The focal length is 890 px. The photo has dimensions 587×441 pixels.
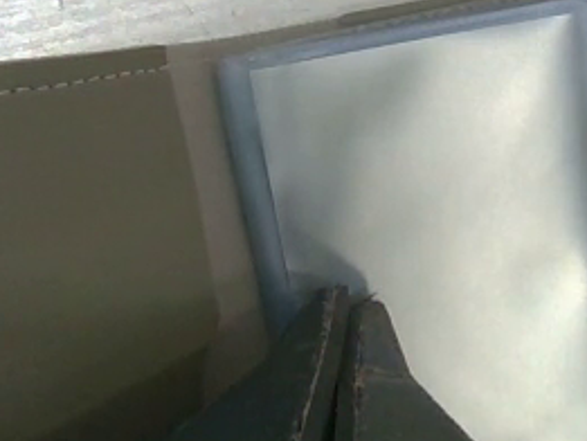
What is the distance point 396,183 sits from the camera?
0.497 ft

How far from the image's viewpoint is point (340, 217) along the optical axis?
0.15 m

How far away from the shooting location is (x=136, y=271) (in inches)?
5.57

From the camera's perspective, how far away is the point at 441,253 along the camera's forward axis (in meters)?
0.15

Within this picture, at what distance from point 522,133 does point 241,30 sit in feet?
0.17

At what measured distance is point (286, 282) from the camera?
5.92 inches

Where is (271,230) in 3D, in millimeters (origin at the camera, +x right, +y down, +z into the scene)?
(-3, 2, 149)

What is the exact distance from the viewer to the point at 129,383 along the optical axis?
0.476 feet

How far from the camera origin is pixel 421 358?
0.16 metres

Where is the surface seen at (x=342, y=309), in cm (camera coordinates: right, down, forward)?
(0.8, 1.3, 13.5)

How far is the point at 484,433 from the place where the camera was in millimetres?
161

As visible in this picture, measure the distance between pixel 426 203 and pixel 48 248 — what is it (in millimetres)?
62

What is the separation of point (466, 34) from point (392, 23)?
13 mm

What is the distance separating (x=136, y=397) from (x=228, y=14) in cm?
6.4

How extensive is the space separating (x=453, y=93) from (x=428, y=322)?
0.04 m

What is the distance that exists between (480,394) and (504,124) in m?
0.05

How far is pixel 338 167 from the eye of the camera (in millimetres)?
149

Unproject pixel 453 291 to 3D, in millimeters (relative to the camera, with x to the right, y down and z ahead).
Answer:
(29, 13, 156)
